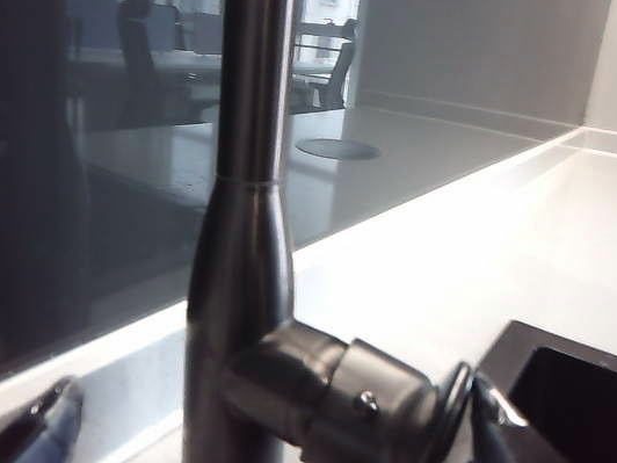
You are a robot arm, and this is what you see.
Relative to the gripper, the dark basin at x=599, y=405 is on the right.
The dark basin at x=599, y=405, when compared with the faucet at x=269, y=378 in the photo, sits on the right.
best vertical move in the frame to get closer to the dark basin at x=599, y=405: down
the dark basin at x=599, y=405 is the destination; in depth from the camera, the faucet at x=269, y=378 goes farther
